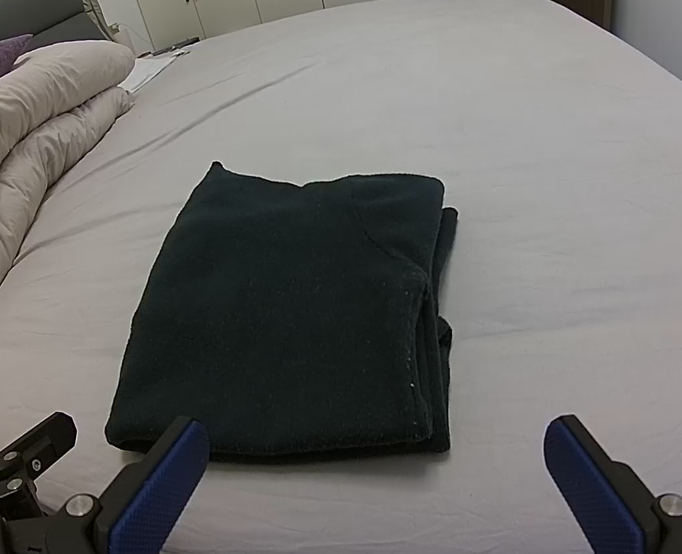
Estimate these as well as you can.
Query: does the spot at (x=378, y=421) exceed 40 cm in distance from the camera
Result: No
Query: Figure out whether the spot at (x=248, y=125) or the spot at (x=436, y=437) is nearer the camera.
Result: The spot at (x=436, y=437)
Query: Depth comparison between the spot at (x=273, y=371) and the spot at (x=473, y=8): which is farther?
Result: The spot at (x=473, y=8)
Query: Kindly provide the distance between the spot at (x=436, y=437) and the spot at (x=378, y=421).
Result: 3.6 cm
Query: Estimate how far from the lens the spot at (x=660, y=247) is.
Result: 26.7 cm
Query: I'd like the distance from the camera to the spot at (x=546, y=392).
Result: 21.3 cm
